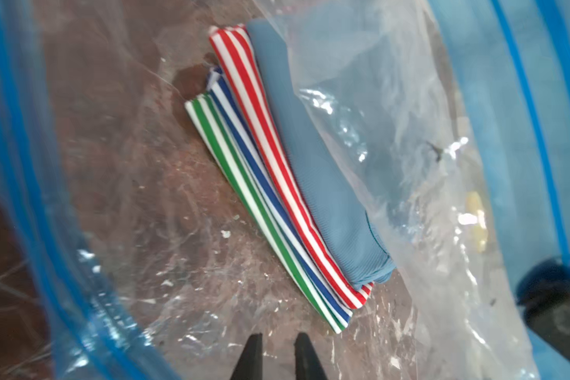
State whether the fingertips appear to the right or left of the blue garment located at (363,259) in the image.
left
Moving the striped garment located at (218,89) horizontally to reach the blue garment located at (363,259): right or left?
right
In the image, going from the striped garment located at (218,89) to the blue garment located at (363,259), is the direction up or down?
down
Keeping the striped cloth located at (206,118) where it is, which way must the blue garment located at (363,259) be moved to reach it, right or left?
left
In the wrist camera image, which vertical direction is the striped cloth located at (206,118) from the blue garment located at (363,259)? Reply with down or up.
up
